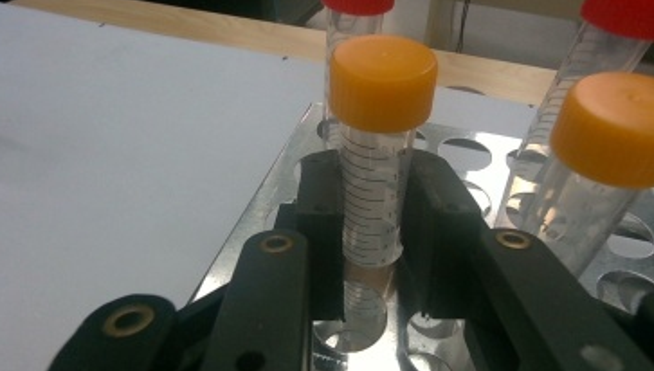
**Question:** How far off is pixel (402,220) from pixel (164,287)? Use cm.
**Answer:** About 14.0 cm

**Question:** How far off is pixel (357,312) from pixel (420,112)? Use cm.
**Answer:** About 4.6 cm

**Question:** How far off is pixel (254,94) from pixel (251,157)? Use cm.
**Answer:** About 7.2 cm

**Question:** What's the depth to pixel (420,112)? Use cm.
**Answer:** About 6.7 cm

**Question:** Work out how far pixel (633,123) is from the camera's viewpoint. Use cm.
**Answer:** About 6.0 cm

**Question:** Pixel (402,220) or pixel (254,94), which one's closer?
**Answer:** Pixel (402,220)

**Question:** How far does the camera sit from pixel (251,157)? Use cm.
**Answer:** About 25.1 cm

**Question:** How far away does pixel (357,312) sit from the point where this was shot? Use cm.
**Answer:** About 8.7 cm

